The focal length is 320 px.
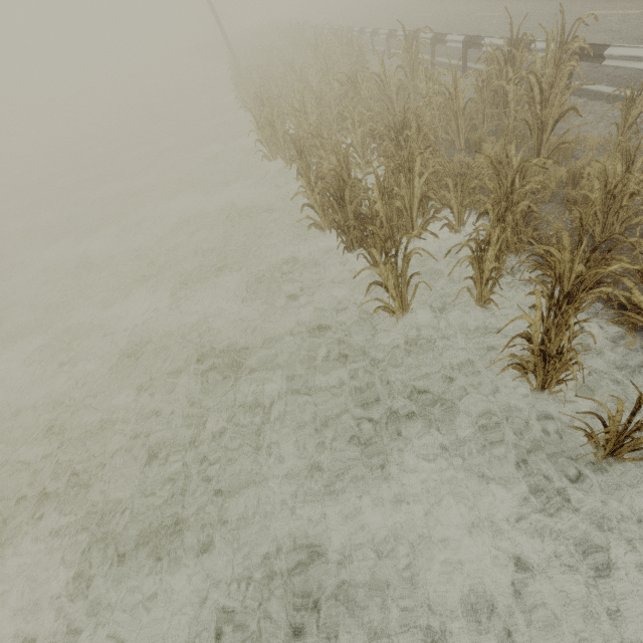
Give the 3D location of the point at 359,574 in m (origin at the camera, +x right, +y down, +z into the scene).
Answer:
(0.38, 2.55, 3.25)

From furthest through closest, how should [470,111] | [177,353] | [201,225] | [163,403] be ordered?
1. [201,225]
2. [470,111]
3. [177,353]
4. [163,403]

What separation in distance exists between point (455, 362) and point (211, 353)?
424 centimetres

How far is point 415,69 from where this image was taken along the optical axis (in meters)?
8.98

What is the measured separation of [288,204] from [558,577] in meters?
8.85

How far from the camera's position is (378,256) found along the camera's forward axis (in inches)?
161

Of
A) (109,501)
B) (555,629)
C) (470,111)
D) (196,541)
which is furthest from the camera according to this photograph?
(470,111)

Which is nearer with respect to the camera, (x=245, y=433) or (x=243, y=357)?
(x=245, y=433)

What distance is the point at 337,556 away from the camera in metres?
3.40

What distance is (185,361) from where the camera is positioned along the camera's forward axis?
242 inches

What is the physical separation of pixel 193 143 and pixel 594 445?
19.9m

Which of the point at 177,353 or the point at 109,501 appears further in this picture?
the point at 177,353

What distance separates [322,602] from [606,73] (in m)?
11.0

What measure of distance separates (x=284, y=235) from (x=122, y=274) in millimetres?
5185

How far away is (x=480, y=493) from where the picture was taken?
11.0ft

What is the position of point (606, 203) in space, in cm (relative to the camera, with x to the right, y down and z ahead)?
(346, -144, 391)

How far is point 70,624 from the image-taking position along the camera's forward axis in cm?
377

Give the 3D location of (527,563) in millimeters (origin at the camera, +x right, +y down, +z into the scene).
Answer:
(1873, 2192, 2916)

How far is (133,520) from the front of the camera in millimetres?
4367

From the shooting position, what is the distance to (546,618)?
8.77ft

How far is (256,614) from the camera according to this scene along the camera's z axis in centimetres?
329

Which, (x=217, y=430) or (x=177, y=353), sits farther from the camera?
(x=177, y=353)
